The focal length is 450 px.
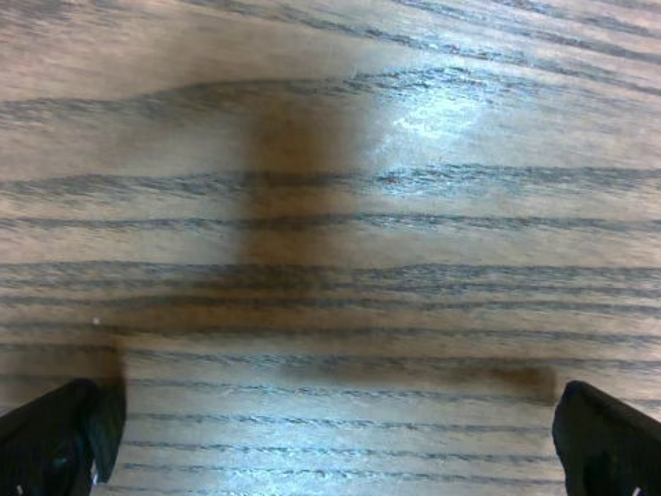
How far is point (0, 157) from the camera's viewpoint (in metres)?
0.09

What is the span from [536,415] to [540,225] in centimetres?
4.4

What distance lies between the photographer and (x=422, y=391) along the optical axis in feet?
0.33

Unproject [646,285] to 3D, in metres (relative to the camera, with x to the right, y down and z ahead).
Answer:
(0.069, 0.008, 0.099)

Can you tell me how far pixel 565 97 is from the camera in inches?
3.59

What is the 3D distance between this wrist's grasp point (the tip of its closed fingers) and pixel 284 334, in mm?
17

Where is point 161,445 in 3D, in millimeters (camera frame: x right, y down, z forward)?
(-39, 46, 102)

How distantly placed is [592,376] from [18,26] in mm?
142

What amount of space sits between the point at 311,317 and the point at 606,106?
75 millimetres

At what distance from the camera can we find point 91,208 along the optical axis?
0.301 ft

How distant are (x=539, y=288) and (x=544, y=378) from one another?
21mm

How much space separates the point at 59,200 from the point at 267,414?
0.06 metres

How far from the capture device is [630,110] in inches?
3.64

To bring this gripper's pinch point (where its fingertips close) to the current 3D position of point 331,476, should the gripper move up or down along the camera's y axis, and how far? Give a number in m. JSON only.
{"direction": "down", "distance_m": 0.020}

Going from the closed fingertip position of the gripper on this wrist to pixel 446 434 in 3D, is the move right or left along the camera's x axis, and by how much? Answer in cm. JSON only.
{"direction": "right", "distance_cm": 3.1}

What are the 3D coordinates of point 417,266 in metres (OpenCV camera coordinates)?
(0.019, 0.004, 0.097)

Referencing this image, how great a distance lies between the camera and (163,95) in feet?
0.29

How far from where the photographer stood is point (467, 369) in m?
0.10

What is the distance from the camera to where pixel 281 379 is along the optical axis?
0.10m

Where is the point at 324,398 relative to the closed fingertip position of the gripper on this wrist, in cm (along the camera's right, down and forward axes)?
(0.2, 0.0, 0.6)

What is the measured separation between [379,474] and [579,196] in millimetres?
77

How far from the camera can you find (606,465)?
76mm
